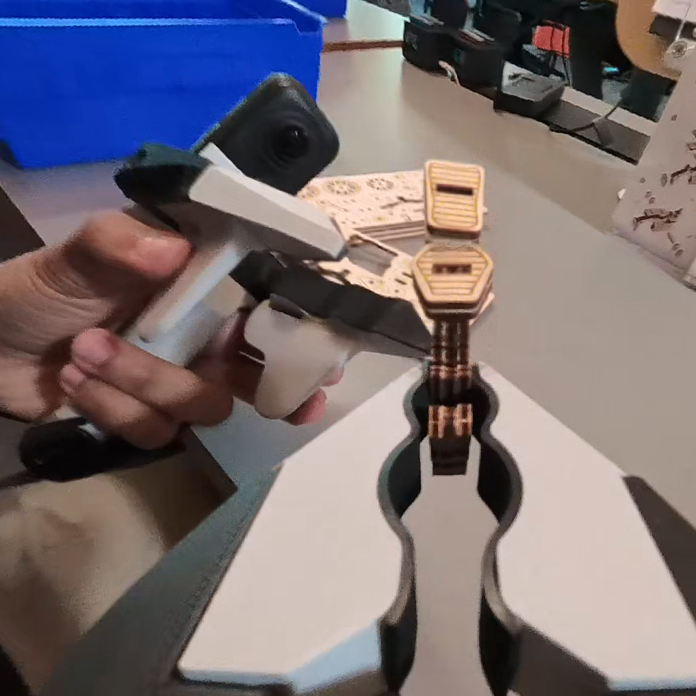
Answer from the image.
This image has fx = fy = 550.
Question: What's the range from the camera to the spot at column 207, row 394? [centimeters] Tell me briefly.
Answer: The spot at column 207, row 394 sits about 23.9 cm away.

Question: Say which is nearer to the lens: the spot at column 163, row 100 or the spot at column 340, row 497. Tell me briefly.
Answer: Looks like the spot at column 340, row 497.

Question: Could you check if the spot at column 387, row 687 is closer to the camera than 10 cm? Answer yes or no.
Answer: yes

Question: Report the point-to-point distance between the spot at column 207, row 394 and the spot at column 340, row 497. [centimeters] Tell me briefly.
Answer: 15.9 cm

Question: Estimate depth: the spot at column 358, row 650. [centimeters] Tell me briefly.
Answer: I'd estimate 6.5 cm.

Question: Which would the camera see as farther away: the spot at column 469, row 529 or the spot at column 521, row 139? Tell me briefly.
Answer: the spot at column 521, row 139

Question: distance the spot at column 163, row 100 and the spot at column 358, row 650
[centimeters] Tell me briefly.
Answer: The distance is about 55.2 cm.

